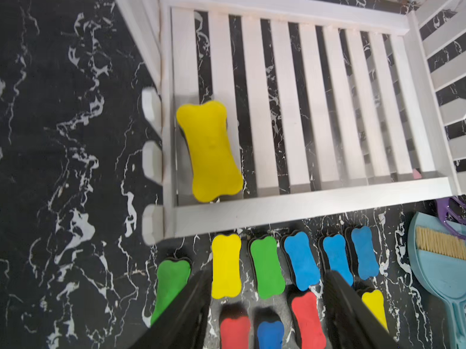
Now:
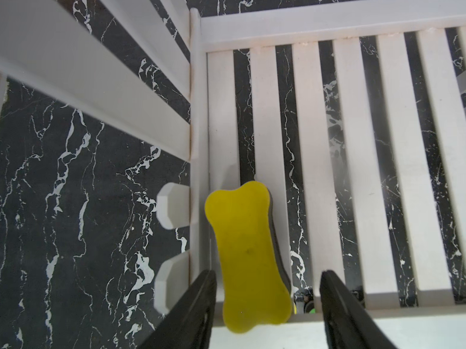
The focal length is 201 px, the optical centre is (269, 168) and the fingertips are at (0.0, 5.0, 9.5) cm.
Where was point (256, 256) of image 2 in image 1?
[216, 150]
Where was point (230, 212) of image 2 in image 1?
[197, 119]
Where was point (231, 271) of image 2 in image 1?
[199, 160]
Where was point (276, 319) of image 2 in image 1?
[232, 189]
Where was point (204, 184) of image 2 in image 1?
[172, 104]
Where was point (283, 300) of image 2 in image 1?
[237, 178]
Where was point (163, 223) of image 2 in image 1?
[147, 114]
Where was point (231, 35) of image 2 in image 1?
out of view
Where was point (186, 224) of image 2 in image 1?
[159, 128]
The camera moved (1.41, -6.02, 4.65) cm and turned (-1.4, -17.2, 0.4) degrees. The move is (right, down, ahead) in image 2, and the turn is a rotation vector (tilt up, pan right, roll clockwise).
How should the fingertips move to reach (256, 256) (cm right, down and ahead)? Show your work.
Match in image 1: (216, 150)
Lens distortion: small
With the camera's turn undone = (216, 150) rotated by (1.4, 17.2, -0.4) degrees = (277, 146)
Shift in y = 146 − 256 = -110 px
Pixels from centre = 146 − 168 = -22 px
Depth = (focal length × move down − pixels from centre × move ahead) / shift = (201 × (-6.02) − (-22) × 4.65) / (-110) = (-1210.02 − (-102.3)) / (-110) = -1107.72 / (-110) = 10.1 cm
Right of the camera ≈ -0.7 cm
Down from the camera ≈ 4.2 cm
Offset = (right, down, depth) − fingertips = (-0.7, 4.2, 10.1) − (0.0, 5.0, 9.5) = (-0.7, -0.8, 0.6) cm
Between the fingers? maybe
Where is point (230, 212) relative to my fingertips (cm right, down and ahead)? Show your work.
Match in image 1: (197, 119)
Lens distortion: small
With the camera's turn undone = (197, 119) rotated by (1.4, 17.2, -0.4) degrees = (260, 117)
Shift in y = 117 − 212 = -95 px
Pixels from centre = 117 − 168 = -51 px
Depth = (focal length × move down − pixels from centre × move ahead) / shift = (201 × (-6.02) − (-51) × 4.65) / (-95) = (-1210.02 − (-237.15)) / (-95) = -972.87 / (-95) = 10.2 cm
Right of the camera = (x − centre x) × depth / focal length = (230 − 269) × 10.2 / 201 = -2.0 cm
Down from the camera = (y − centre y) × depth / focal length = (212 − 168) × 10.2 / 201 = 2.2 cm
Offset = (right, down, depth) − fingertips = (-2.0, 2.2, 10.2) − (0.0, 5.0, 9.5) = (-2.0, -2.8, 0.7) cm
Between the fingers? no
